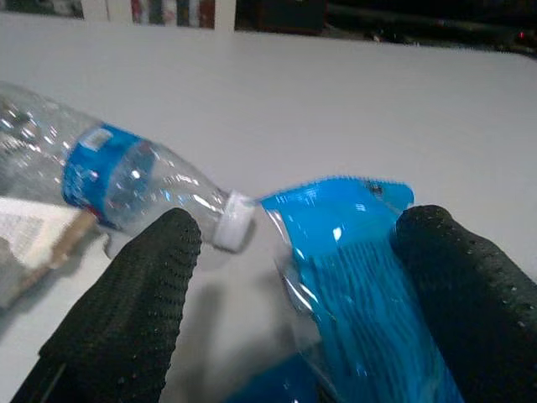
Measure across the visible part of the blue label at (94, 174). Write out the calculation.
Real span ≈ 4.4 cm
Edge pixels: (83, 207), (112, 126)
Span in the image = √((112 − 83)² + (207 − 126)²) = 86 px
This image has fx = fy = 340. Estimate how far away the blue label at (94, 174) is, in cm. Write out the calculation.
Distance = focal length × real span ÷ span in the image = 340 × 4.4 ÷ 86 = 17.4 cm
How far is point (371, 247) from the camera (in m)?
0.10
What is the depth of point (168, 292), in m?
0.08
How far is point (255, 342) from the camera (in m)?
0.14
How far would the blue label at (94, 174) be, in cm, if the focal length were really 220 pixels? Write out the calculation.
Distance = focal length × real span ÷ span in the image = 220 × 4.4 ÷ 86 = 11.3 cm
